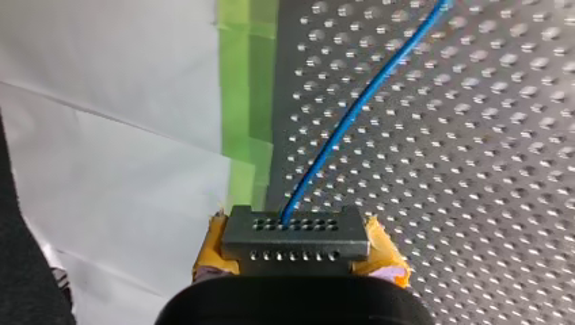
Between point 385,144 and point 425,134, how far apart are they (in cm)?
3.2

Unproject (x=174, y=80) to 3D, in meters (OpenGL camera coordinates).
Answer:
(-0.107, 0.087, -0.381)

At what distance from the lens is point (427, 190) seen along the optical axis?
0.350 metres

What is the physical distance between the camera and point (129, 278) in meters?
0.558

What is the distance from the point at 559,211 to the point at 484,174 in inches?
2.56

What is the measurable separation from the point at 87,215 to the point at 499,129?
0.481m

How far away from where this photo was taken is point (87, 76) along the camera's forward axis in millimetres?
415

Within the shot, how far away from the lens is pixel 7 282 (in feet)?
1.848

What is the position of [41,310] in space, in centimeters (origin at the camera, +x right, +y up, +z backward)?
(-36.8, -20.3, -60.7)

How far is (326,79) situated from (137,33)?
7.03 inches

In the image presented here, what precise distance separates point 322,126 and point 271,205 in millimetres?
103

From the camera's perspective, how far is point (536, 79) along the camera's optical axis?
11.29 inches

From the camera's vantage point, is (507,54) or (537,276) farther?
(537,276)

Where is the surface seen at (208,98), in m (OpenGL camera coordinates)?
(-0.075, 0.070, -0.377)

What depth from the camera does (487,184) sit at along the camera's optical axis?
1.089 ft

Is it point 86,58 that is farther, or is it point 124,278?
point 124,278

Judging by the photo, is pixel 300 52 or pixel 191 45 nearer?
pixel 300 52

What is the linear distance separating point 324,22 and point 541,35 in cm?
14.9

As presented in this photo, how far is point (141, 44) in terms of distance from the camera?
1.230 ft

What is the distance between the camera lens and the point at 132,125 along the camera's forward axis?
42.4cm

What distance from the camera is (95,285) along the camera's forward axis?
1.978ft

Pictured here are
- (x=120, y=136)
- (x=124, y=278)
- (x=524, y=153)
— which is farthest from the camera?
(x=124, y=278)

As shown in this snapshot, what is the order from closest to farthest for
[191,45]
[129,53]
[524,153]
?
1. [524,153]
2. [191,45]
3. [129,53]
